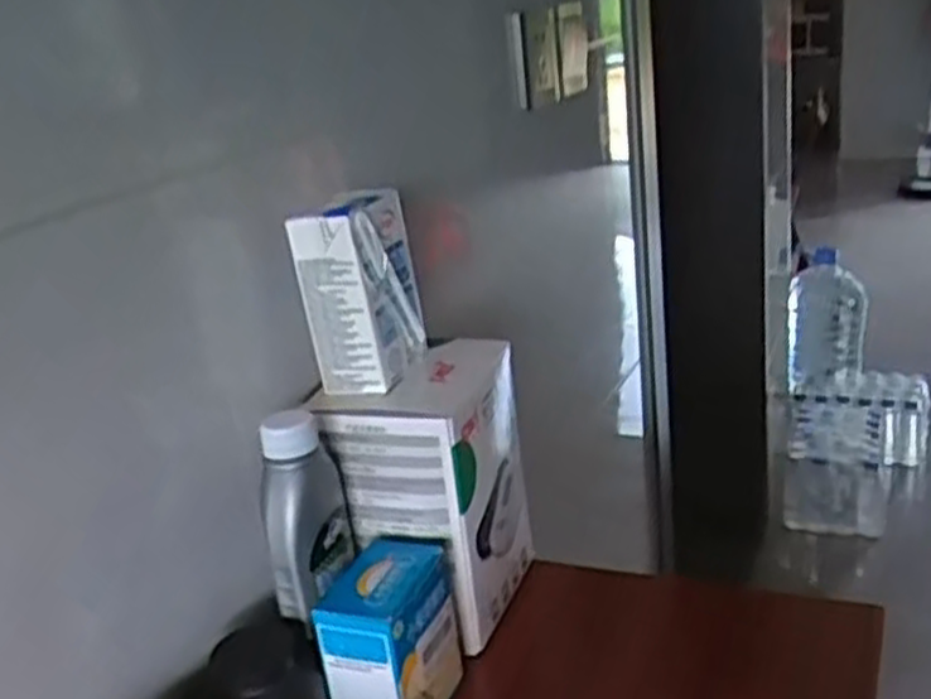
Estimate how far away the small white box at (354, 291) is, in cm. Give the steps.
Opposite edges: (345, 193), (385, 394)
Actual size ≈ 11.9 cm
Size in pixels = √((385 - 345)² + (394 - 193)²) = 205 px
Focal length ≈ 990 px
Distance = focal length · actual size / size in pixels = 990 · 11.9 / 205 = 57.5 cm
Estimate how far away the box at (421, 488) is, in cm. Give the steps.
Opposite edges: (387, 392), (483, 649)
Actual size ≈ 17.2 cm
Size in pixels = √((483 - 387)² + (649 - 392)²) = 274 px
Distance = focal length · actual size / size in pixels = 990 · 17.2 / 274 = 62.1 cm
